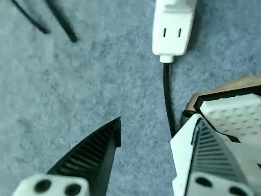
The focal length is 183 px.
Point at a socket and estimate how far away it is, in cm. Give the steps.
Pixel: (173, 29)
Edge pixels: (152, 27), (190, 32)
Size in pixels = √((190 − 152)² + (32 − 27)²) = 38 px
Actual size ≈ 2.9 cm
Depth = focal length × actual size / size in pixels = 183 × 2.9 / 38 = 14.0 cm
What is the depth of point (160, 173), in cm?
22.8
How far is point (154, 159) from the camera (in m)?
0.220
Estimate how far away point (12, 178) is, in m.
0.253
